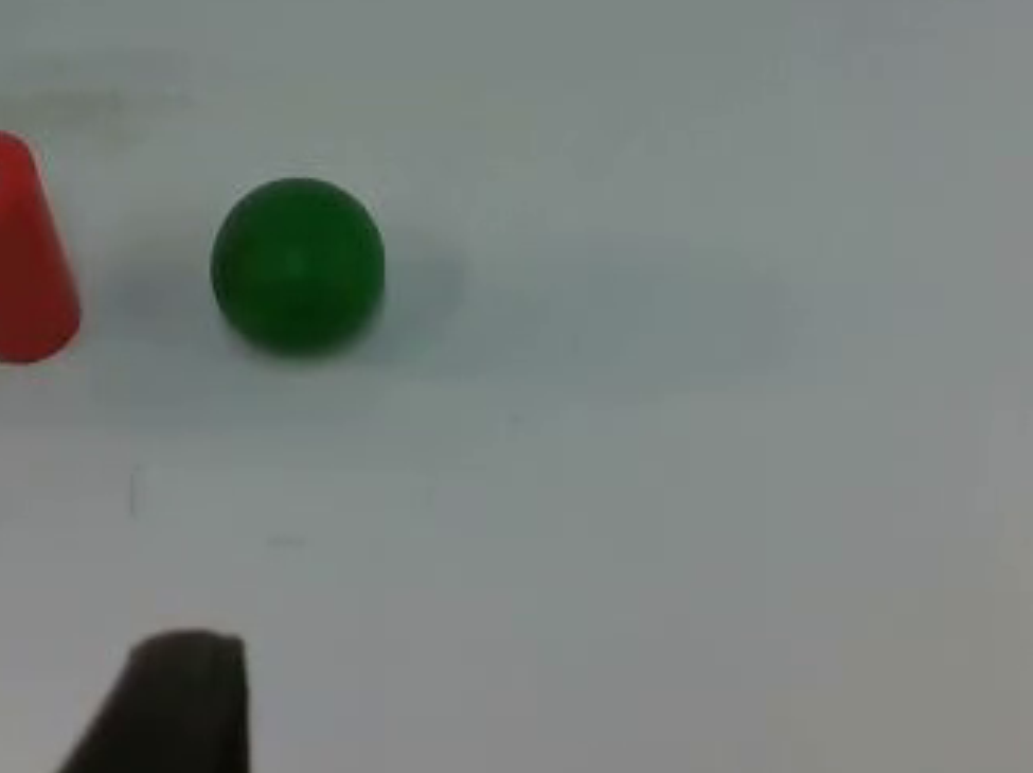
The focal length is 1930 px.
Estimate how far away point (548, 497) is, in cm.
45.3
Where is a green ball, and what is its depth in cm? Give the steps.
Location: (294, 246)
Edge pixels: (297, 179), (297, 354)
Apparent span = 354 - 179 = 175 px
Real span ≈ 4.3 cm
Depth = focal length · real span / apparent span = 1930 · 4.3 / 175 = 47.4 cm
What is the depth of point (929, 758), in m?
0.406
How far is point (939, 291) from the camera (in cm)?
48.5
